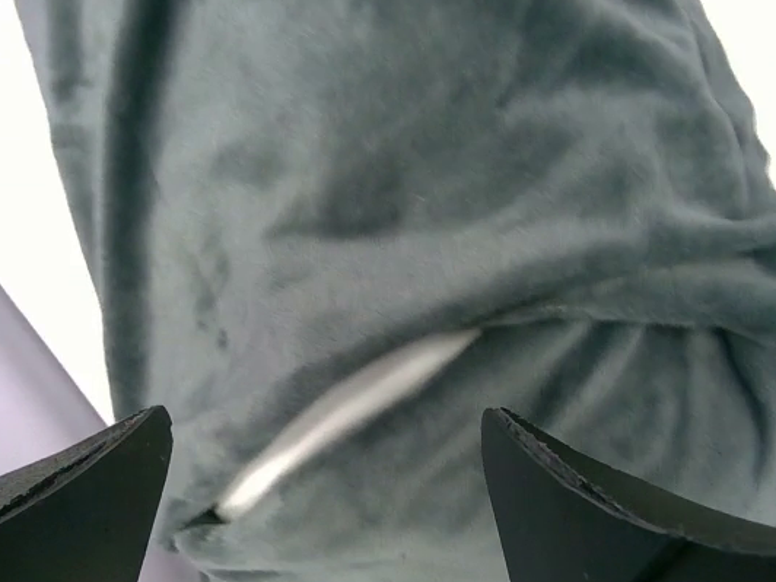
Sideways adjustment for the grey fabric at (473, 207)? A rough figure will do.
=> right 5 centimetres
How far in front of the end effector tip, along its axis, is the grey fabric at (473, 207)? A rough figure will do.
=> 9 centimetres
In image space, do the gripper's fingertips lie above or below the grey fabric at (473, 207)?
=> below
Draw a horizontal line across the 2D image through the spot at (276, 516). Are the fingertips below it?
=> no
